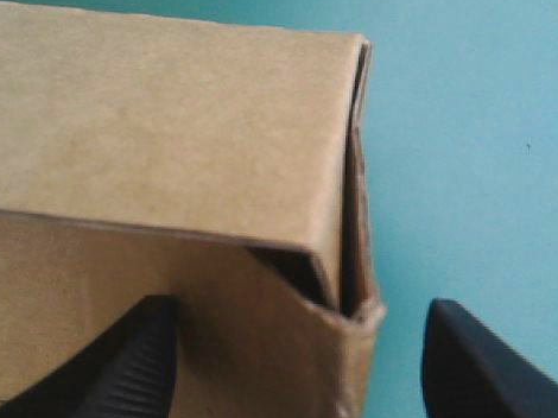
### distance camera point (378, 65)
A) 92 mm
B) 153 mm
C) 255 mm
C) 255 mm

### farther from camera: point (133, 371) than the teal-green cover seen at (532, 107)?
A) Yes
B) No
B) No

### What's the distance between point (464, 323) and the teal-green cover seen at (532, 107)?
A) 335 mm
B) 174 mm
B) 174 mm

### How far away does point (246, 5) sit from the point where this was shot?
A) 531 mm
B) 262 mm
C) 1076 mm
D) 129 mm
B) 262 mm

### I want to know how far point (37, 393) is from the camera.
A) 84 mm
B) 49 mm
A) 84 mm

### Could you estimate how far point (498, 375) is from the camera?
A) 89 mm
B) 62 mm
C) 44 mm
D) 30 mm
A) 89 mm

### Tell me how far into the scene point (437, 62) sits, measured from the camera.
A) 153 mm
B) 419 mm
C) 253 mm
C) 253 mm

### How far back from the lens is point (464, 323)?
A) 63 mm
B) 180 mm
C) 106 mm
C) 106 mm

